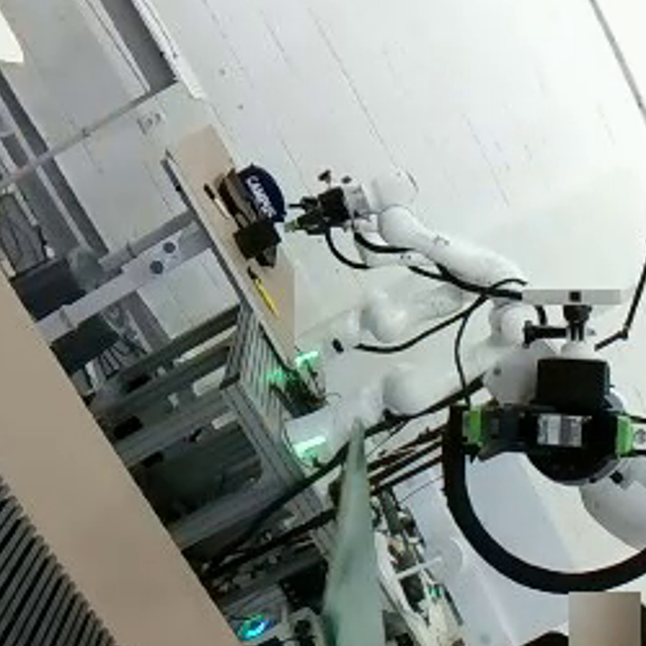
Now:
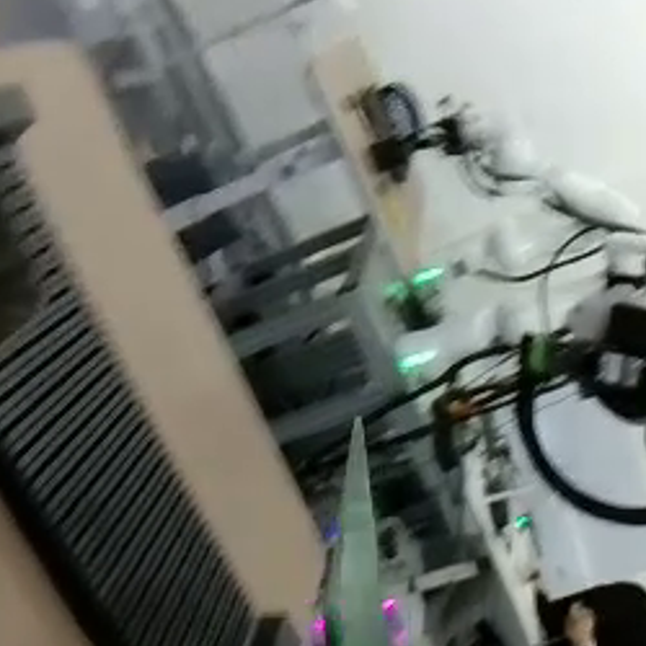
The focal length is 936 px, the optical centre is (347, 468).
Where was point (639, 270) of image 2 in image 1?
[560, 320]
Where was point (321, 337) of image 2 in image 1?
[206, 435]
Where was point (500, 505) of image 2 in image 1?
[411, 579]
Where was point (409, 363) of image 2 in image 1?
[302, 448]
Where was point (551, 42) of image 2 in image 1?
[401, 106]
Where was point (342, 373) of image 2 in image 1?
[231, 469]
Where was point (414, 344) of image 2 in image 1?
[304, 429]
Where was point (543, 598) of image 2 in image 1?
out of view
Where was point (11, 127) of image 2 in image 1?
out of view
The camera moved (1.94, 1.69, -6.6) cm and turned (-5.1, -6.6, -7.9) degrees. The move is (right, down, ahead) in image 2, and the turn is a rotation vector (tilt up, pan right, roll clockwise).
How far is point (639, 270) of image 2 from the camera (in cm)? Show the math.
Same point in image 1: (560, 320)
Lens distortion: too large to triangulate
Depth ≈ 75.2 cm
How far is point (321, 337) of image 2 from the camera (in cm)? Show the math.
Same point in image 1: (206, 435)
Lens distortion: small
Without the rotation = (206, 435) rotated by (5.1, 6.6, 7.9) degrees = (325, 340)
Shift in x = 325 - 321 = 4 px, too small to triangulate
Depth ≈ 259.0 cm
